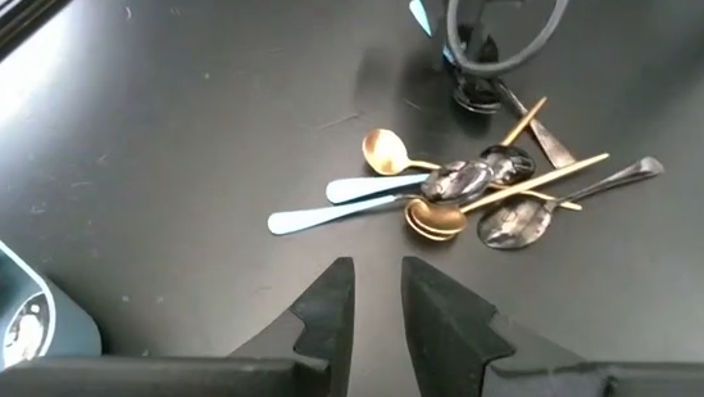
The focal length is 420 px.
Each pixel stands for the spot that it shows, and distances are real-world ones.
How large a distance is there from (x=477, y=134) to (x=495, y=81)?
62 mm

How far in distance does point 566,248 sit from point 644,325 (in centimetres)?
6.9

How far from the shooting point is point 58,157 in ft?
1.106

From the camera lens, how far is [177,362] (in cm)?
3.5

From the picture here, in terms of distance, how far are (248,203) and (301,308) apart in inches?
10.24

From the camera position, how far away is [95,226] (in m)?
0.309

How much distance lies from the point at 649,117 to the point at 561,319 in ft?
0.694

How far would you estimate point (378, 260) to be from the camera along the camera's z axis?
304 millimetres

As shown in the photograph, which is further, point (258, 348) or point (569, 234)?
point (569, 234)

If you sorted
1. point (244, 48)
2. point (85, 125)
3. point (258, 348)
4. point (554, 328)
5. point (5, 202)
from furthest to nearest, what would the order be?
point (244, 48)
point (85, 125)
point (5, 202)
point (554, 328)
point (258, 348)

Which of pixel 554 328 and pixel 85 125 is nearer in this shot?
pixel 554 328

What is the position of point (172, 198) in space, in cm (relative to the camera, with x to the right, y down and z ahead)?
(-14.2, 0.0, 32.2)

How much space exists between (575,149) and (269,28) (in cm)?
30.6

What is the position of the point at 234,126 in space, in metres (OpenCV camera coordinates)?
(-0.103, -0.062, 0.357)

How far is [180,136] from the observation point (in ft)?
1.150

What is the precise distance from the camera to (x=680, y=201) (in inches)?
13.14

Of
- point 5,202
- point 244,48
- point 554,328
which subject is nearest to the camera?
point 554,328

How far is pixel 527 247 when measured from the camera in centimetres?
31.2

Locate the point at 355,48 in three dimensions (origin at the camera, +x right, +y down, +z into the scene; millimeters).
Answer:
(3, -146, 404)

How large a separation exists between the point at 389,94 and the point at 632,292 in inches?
9.59

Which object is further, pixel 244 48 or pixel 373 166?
pixel 244 48

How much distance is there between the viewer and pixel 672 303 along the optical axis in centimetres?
29.5

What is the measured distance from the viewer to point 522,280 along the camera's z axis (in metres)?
0.300
